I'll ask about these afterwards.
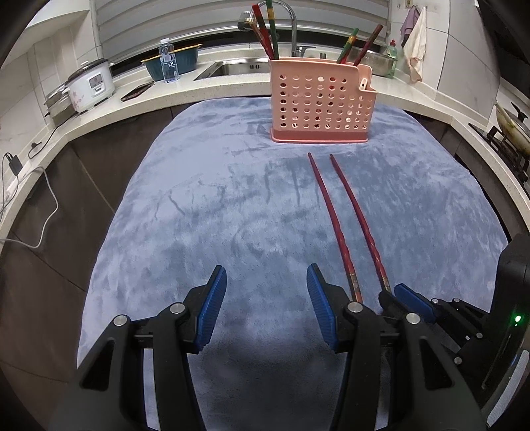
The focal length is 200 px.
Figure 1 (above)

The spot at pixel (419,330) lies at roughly 0.053 metres from the camera.
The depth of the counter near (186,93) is 0.458 metres.
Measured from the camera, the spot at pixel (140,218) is 0.238 metres away.
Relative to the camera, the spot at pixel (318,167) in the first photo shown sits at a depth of 0.286 metres.
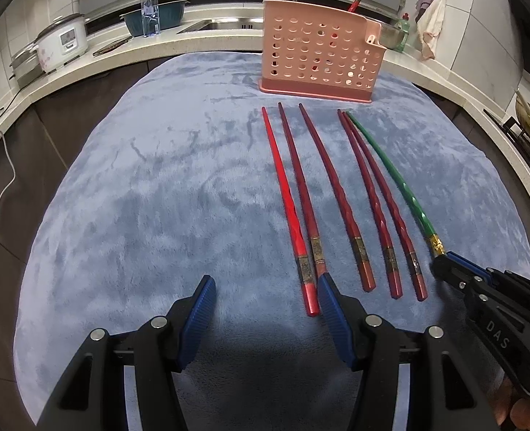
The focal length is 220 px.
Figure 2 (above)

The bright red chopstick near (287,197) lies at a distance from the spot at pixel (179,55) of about 0.499 metres.
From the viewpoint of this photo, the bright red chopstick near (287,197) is 0.173 metres away.
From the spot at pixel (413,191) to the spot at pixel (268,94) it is 0.229 metres.
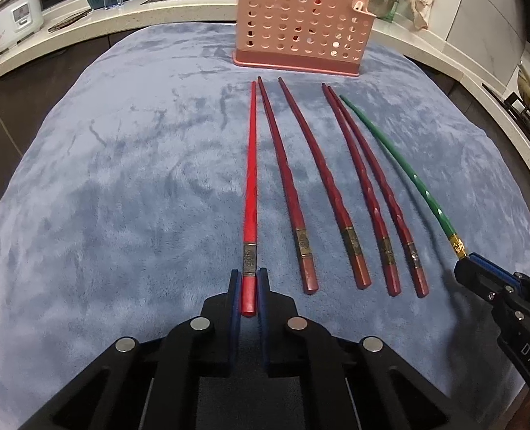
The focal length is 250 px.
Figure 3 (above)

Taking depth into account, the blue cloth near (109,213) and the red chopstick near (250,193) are 0.096 metres apart.
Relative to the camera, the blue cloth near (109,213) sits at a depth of 0.138 metres.
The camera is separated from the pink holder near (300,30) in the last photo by 0.238 metres.
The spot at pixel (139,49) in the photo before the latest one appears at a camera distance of 0.370 metres.
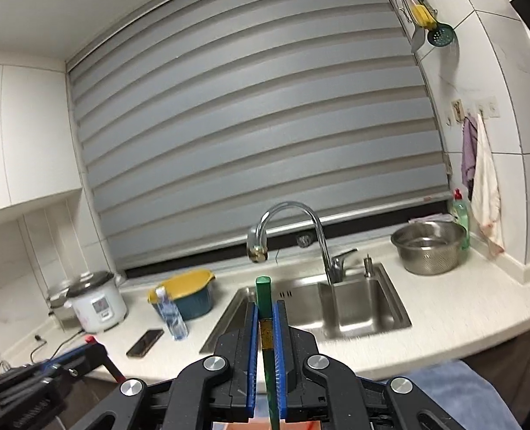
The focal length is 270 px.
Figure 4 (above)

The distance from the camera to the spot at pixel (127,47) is 1.056 metres.
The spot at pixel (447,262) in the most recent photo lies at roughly 0.689 metres from the camera.
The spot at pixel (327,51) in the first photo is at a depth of 0.771 metres.
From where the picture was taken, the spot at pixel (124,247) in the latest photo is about 1.268 metres away.
